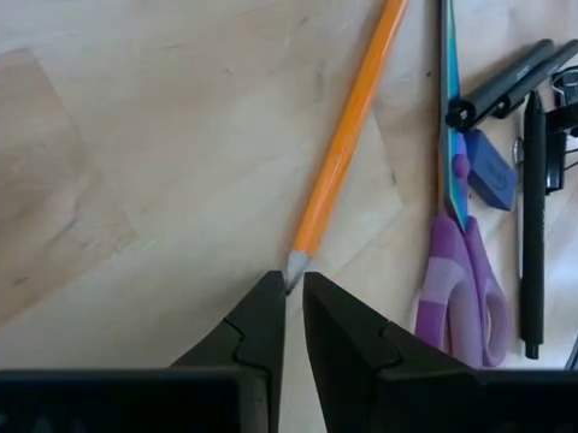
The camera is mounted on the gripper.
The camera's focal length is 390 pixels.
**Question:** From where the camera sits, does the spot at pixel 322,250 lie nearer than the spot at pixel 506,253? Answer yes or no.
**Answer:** Yes

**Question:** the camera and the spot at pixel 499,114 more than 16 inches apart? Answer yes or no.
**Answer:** No

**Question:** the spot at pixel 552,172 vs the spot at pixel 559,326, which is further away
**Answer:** The spot at pixel 559,326 is deeper.

